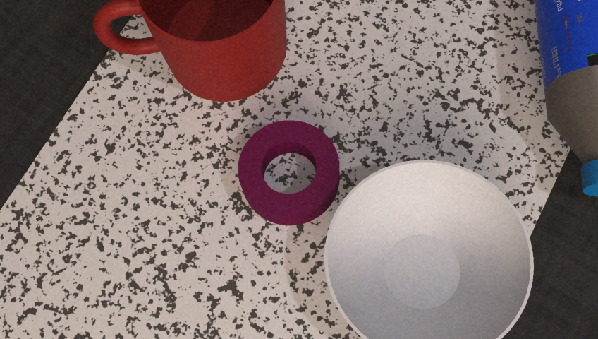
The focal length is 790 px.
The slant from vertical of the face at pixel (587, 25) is 68 degrees.
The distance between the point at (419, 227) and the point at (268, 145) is 10.0 centimetres.
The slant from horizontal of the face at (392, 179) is 51 degrees.
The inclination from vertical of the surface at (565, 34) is 43 degrees.
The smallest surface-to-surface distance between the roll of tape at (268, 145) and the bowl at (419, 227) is 1.9 centimetres.
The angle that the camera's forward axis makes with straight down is 20 degrees.
